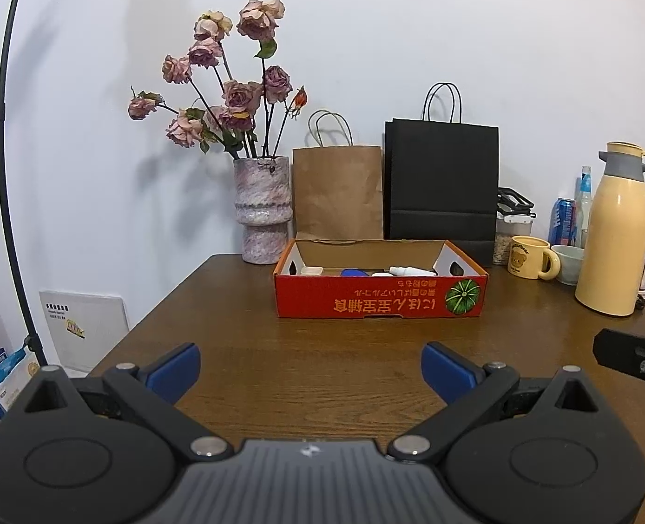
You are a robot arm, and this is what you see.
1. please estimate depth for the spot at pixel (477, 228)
28.7 inches, roughly.
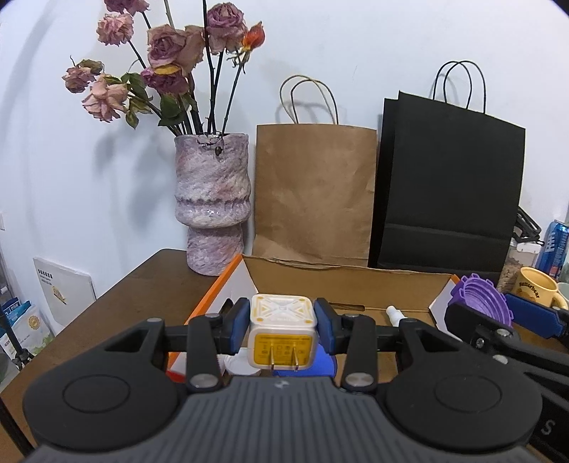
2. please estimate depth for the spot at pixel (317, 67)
16.1 inches, roughly.
